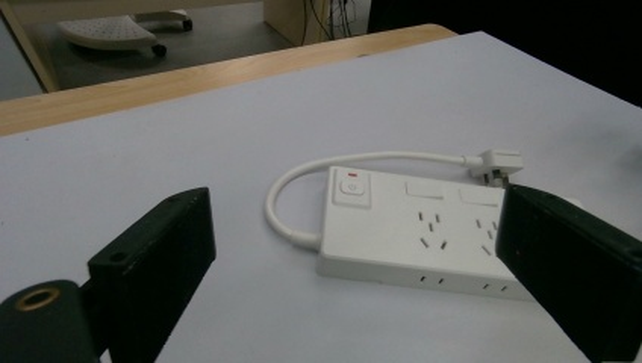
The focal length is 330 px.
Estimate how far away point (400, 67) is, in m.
0.463
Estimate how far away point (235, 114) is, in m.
0.343
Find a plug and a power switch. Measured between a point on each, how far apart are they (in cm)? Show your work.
Plug: pixel (501, 164), depth ~ 28.5 cm
Power switch: pixel (350, 191), depth ~ 24.7 cm
Difference in the image plane ~ 13.7 cm
Depth difference = 28.5 - 24.7 = 3.8 cm
Total distance = sqrt(difference in the image plane**2 + depth difference**2) = sqrt(13.7**2 + 3.8**2) = 14.2 cm
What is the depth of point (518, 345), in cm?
20.7
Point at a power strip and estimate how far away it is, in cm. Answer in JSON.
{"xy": [411, 227], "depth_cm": 23.3}
